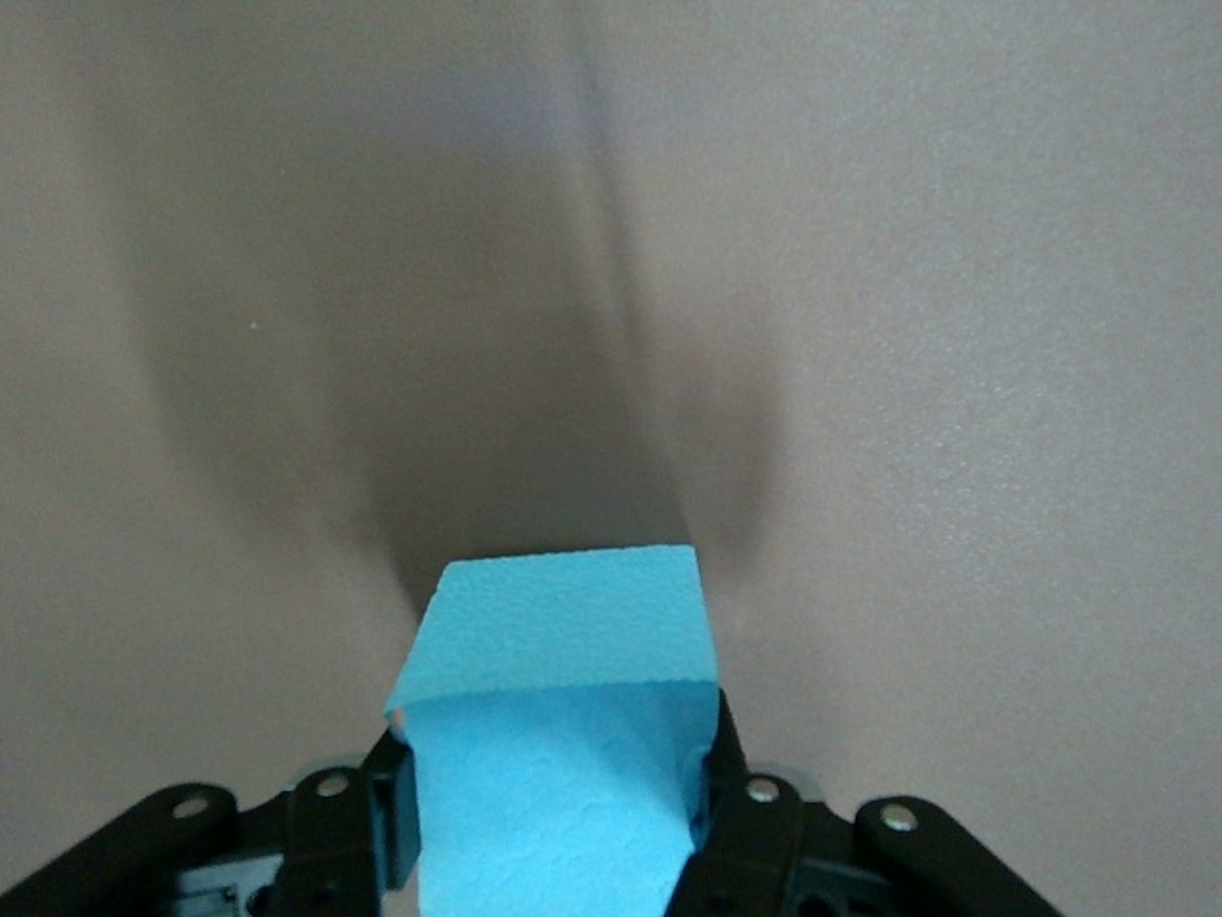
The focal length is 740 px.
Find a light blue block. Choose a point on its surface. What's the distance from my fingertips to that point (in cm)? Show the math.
Where the fingertips would meet: pixel (570, 746), depth ≈ 16.4 cm
Light blue block: pixel (558, 686), depth ≈ 12.3 cm
Forward = object depth - fingertip depth = 12.3 - 16.4 = -4.1 cm
Right of the fingertips ≈ 0.1 cm
Down from the fingertips ≈ -2.6 cm
Distance = √(forward² + right² + down²) = √((-4.1)² + 0.1² + (-2.6)²) = 4.9 cm
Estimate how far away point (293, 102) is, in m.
0.153
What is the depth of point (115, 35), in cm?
15.5
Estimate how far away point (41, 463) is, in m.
0.195
